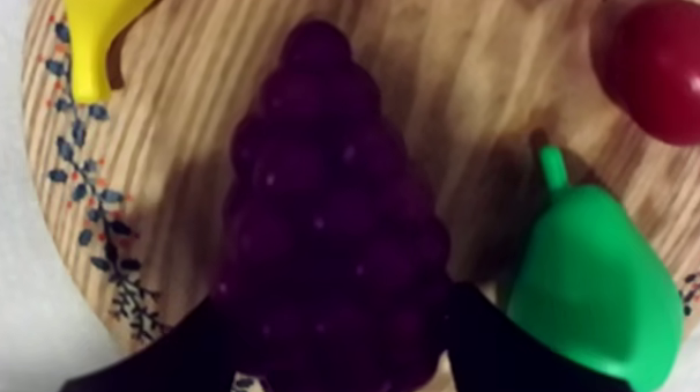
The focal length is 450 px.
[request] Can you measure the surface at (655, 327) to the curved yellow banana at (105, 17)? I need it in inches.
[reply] around 6.7 in
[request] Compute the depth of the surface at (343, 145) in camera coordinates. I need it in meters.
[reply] around 0.103 m
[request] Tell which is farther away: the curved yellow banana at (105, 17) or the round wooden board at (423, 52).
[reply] the round wooden board
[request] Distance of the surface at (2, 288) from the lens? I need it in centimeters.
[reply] around 14.9 cm
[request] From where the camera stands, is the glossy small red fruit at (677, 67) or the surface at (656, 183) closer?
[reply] the glossy small red fruit at (677, 67)
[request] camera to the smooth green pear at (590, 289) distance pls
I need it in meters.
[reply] around 0.109 m
